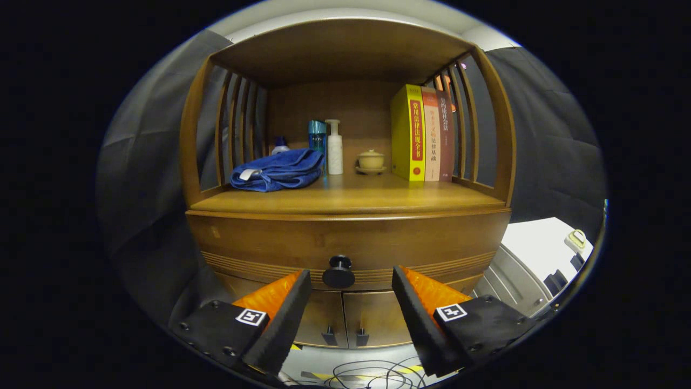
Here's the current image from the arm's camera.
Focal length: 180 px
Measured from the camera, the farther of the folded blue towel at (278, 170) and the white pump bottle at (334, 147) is the white pump bottle.
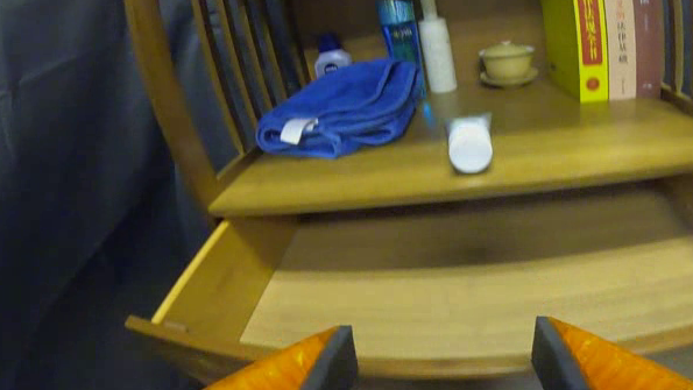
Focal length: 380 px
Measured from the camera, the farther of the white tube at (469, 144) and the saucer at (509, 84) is the saucer.
